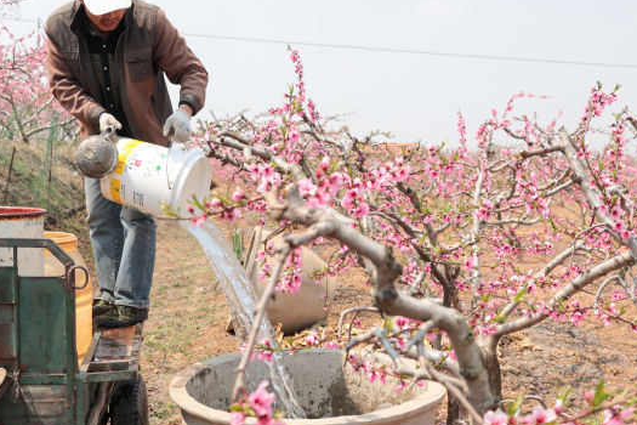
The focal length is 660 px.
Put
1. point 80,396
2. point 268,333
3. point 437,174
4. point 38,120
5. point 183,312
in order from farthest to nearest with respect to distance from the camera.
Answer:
point 38,120 → point 183,312 → point 437,174 → point 268,333 → point 80,396

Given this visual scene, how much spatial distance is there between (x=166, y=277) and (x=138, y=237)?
6.62 metres

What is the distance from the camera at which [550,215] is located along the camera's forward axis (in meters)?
3.29

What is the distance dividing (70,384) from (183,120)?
1.46m

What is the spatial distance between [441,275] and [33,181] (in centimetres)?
1068

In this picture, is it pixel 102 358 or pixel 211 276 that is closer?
pixel 102 358

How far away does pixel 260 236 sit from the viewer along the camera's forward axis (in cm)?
653

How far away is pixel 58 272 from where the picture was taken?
9.03ft

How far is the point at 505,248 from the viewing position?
15.6 ft

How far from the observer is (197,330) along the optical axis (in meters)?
6.65

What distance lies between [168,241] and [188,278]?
4913 millimetres

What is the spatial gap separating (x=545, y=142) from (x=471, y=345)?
2.03m

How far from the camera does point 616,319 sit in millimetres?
2347

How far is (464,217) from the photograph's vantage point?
406 centimetres

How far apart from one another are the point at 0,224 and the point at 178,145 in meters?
1.24

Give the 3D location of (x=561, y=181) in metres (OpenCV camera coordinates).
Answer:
(1.12, -0.14, 3.16)

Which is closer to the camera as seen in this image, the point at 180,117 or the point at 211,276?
the point at 180,117

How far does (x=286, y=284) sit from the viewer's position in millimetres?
3359

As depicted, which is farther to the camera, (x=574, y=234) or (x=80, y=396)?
(x=574, y=234)

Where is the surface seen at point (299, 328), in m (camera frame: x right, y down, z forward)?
(-0.19, 1.13, 6.41)

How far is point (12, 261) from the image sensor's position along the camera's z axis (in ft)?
7.87

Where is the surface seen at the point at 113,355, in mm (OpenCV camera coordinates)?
(-833, 579, 2612)

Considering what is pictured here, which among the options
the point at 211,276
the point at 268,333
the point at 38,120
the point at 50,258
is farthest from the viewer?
the point at 38,120
